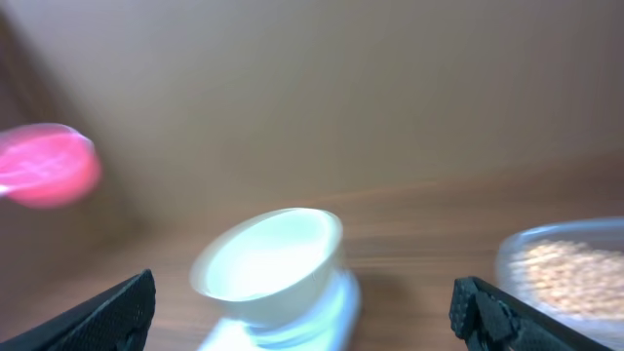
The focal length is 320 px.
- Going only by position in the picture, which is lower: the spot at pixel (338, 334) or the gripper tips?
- The spot at pixel (338, 334).
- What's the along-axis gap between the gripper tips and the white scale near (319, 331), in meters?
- About 0.157 m.
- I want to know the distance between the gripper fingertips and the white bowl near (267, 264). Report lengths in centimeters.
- Approximately 36.2 cm.
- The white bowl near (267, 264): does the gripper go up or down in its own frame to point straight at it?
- Down.
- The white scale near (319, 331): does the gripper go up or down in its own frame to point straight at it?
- Down.
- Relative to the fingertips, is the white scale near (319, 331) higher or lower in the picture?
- Lower.
